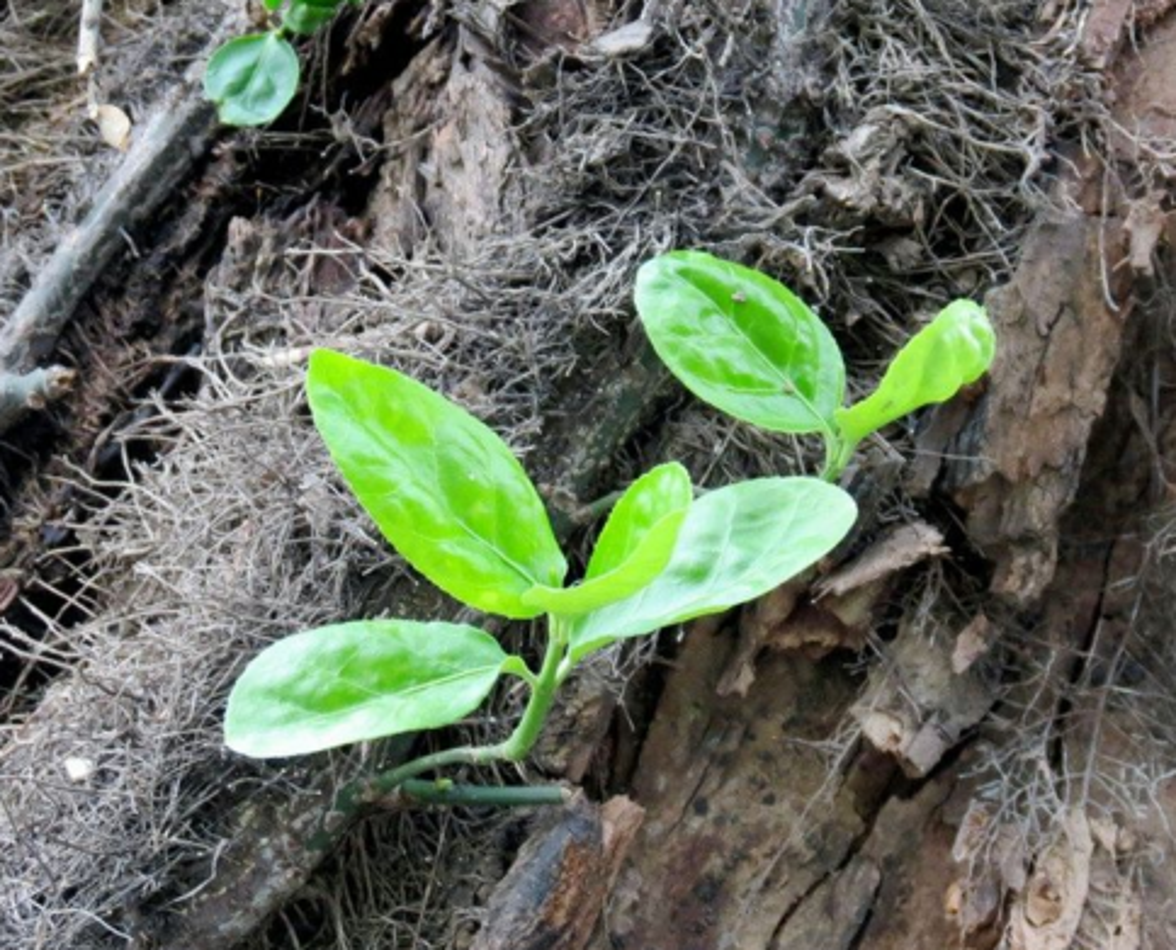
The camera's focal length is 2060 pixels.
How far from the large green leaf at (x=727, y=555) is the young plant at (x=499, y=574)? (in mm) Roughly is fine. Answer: 36 millimetres
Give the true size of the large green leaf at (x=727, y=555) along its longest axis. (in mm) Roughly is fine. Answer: 49 millimetres
